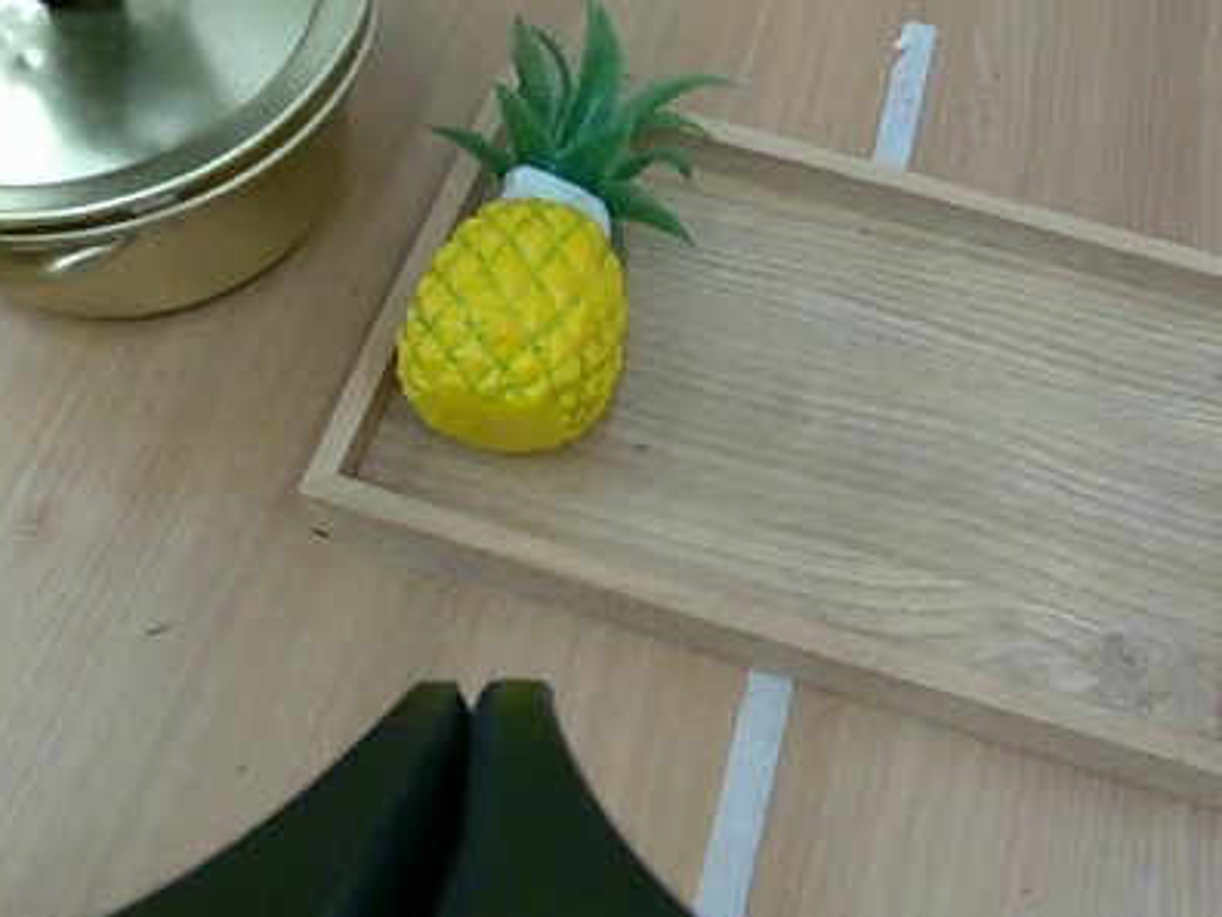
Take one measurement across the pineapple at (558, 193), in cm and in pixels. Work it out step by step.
True size: about 12.2 cm
Edge pixels: (499, 449), (602, 10)
Size in the image = sqrt((602 - 499)^2 + (449 - 10)^2) = 451 px
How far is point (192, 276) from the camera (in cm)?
34.6
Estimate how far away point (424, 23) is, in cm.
43.0
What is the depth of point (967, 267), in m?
0.377
